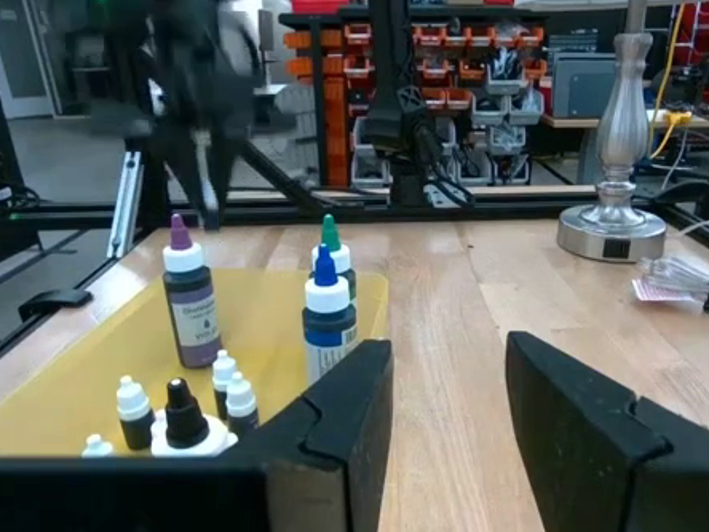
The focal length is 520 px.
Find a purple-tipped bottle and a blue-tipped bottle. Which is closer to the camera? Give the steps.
Purple-tipped bottle: at (186, 277), depth ≈ 37.3 cm
Blue-tipped bottle: at (328, 315), depth ≈ 27.9 cm
Compare the depths: 27.9 < 37.3
Closer: blue-tipped bottle
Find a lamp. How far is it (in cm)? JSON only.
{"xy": [612, 234], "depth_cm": 58.9}
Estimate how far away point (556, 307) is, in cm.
49.5
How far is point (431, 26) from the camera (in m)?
2.085
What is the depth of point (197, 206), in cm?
47.8
